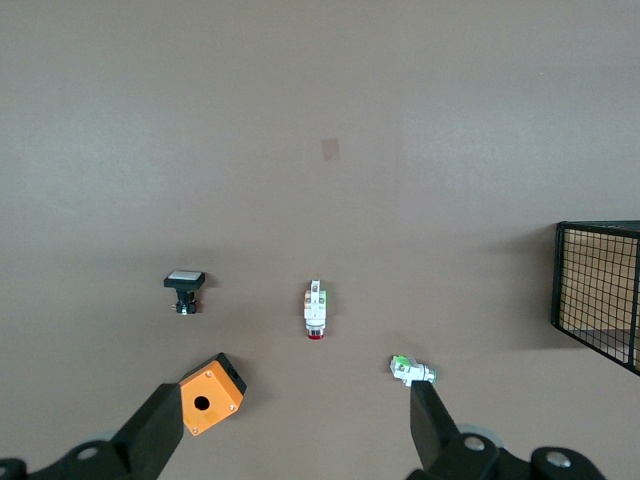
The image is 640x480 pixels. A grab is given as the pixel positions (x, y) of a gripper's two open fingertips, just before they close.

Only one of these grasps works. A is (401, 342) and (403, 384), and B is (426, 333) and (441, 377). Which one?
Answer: A

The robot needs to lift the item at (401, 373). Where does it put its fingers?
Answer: [[405, 343], [409, 380]]

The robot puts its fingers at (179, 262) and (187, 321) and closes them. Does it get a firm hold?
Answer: Yes

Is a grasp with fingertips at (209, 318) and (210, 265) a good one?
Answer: No

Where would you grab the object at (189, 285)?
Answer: [[158, 280], [216, 285]]

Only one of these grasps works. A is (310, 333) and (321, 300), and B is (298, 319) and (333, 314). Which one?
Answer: B

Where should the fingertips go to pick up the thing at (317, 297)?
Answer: [[298, 308], [331, 307]]

